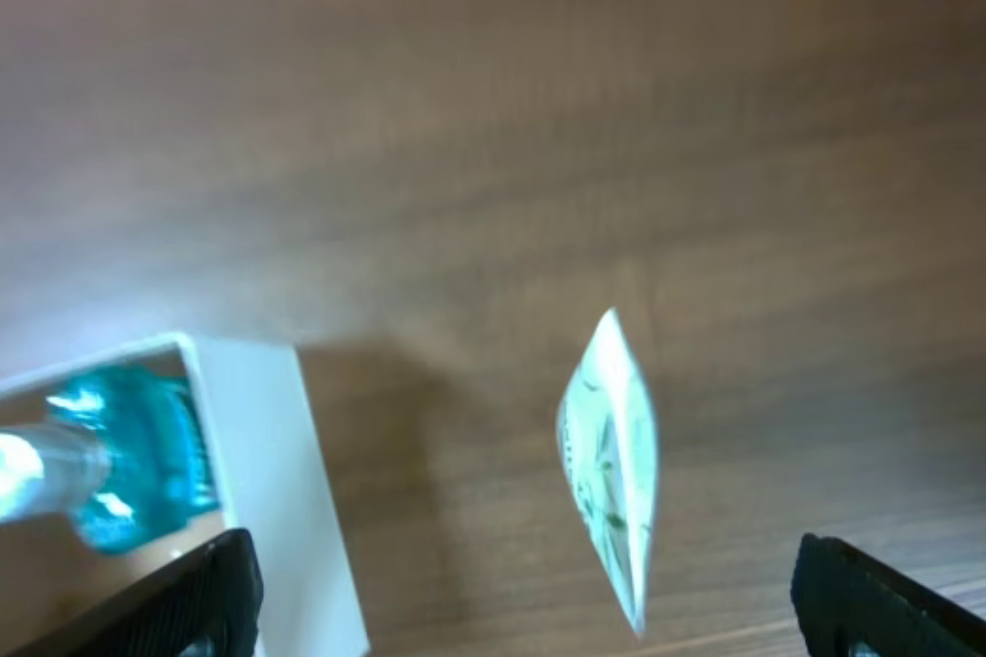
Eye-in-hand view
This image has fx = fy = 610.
Please report the distance between the lens and the bottle.

22.6 cm or so.

What lateral offset do the fingertips have to make up to be aligned with the bottle?

Roughly 16.4 cm to the left.

